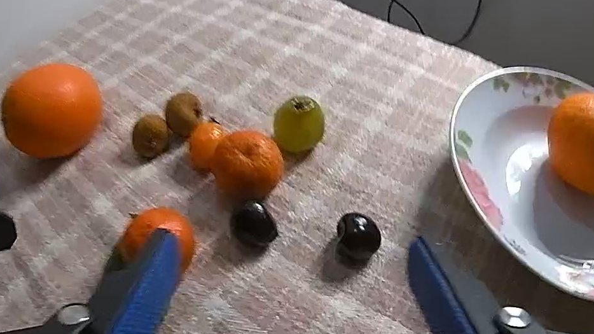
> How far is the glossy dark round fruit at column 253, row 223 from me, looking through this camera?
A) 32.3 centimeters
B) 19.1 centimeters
B
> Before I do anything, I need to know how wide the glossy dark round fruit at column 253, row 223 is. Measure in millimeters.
21 millimeters
